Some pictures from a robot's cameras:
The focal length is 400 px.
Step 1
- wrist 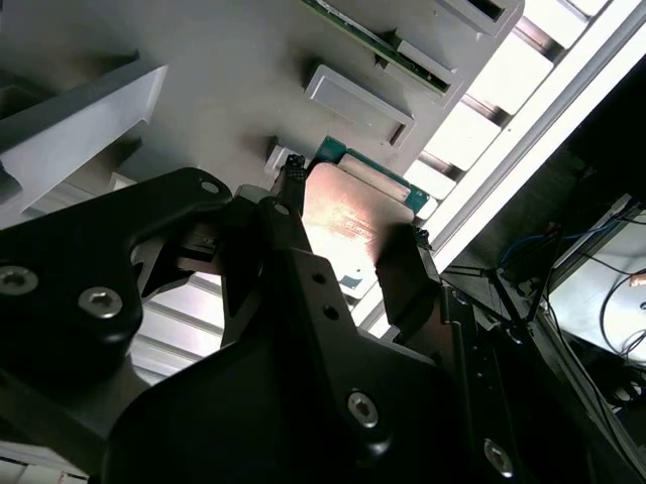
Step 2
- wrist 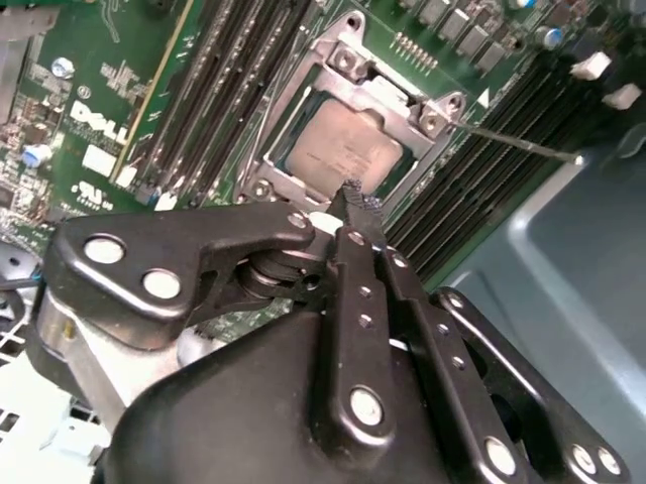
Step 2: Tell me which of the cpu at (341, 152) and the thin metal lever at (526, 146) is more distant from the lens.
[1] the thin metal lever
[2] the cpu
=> 2
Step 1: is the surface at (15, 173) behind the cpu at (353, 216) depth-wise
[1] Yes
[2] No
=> 2
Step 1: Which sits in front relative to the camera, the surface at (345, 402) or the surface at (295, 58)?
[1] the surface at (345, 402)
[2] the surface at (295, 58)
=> 1
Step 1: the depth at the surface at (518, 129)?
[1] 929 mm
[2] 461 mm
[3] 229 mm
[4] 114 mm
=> 3
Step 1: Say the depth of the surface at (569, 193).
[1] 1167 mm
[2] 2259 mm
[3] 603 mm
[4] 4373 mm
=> 1
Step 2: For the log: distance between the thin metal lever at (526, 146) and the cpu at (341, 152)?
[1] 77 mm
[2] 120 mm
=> 1
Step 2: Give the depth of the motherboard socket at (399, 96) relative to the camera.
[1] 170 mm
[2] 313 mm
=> 1
